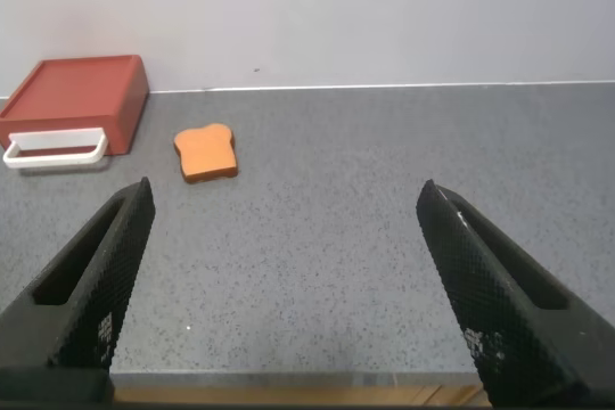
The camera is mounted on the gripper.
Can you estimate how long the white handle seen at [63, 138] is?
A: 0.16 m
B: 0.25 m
A

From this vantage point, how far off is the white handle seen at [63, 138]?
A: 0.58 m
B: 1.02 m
A

